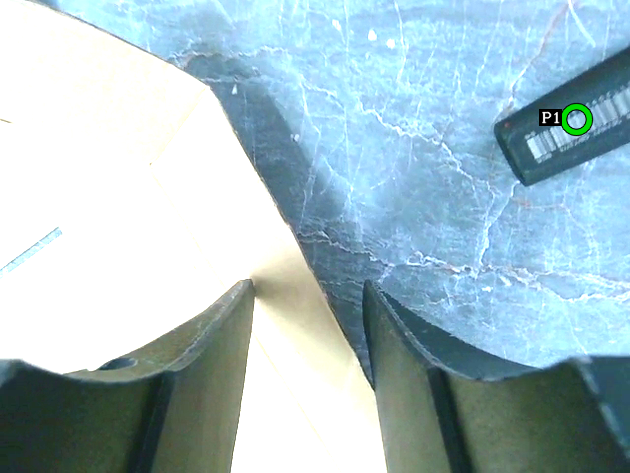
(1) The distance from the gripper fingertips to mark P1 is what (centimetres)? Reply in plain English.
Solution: 10.5 cm away.
